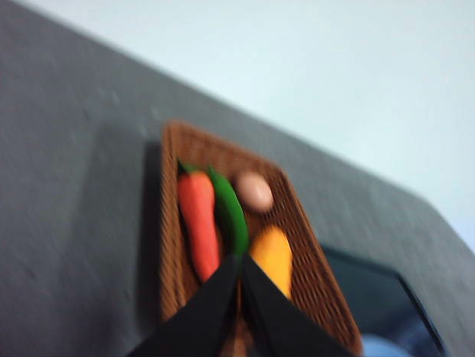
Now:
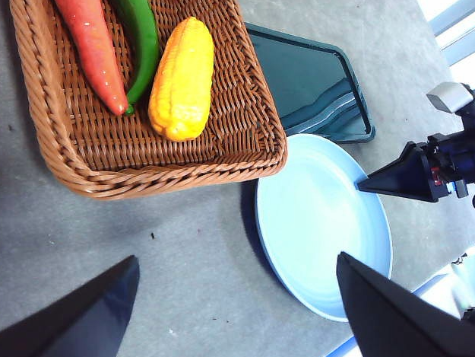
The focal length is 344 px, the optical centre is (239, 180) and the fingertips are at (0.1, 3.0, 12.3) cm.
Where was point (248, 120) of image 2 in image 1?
[322, 314]
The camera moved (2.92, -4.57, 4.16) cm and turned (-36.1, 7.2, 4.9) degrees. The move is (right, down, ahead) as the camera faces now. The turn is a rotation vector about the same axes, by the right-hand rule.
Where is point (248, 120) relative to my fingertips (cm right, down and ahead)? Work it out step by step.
Match in image 1: (322, 314)
Lens distortion: small
Without the rotation = (322, 314) rotated by (36.1, -7.2, -4.9) degrees = (275, 83)
Shift in y = 83 - 120 = -37 px
Pixels from centre = 83 - 180 = -97 px
Depth = (focal length × move down - pixels from centre × move ahead) / shift = (344 × (-4.57) - (-97) × 4.16) / (-37) = (-1572.08 - (-403.52)) / (-37) = -1168.56 / (-37) = 31.6 cm
Right of the camera = (x - centre x) × depth / focal length = (248 - 239) × 31.6 / 344 = 0.8 cm
Down from the camera = (y - centre y) × depth / focal length = (120 - 180) × 31.6 / 344 = -5.5 cm
From the fingertips = (right, down, depth) - fingertips = (0.8, -5.5, 31.6) - (0.1, 3.0, 12.3) = (0.7, -8.5, 19.3) cm
Would the fingertips close on that exact spot? no
